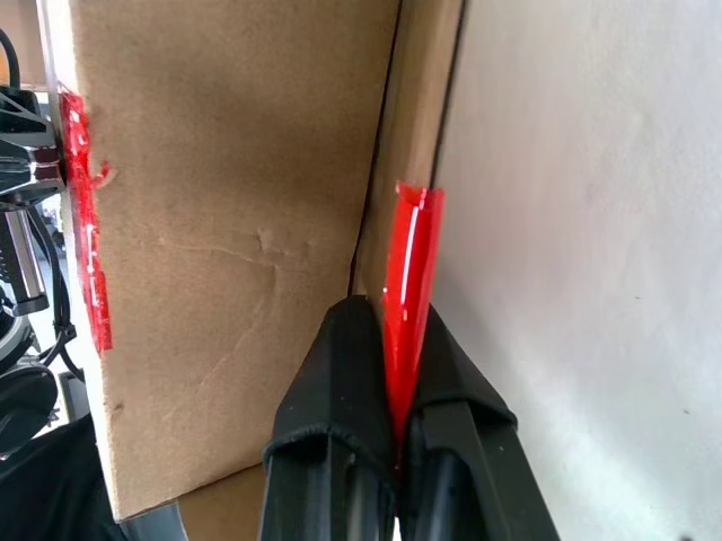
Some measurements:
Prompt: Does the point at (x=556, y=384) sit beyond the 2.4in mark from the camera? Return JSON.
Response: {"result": true}

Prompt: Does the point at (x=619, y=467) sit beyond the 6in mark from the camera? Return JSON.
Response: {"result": false}

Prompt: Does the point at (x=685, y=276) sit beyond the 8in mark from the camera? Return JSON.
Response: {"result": false}

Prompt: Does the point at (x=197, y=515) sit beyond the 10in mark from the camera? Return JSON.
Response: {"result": false}

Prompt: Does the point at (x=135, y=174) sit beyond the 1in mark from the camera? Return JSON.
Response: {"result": true}

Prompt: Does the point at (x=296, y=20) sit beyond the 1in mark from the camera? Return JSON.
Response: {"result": true}

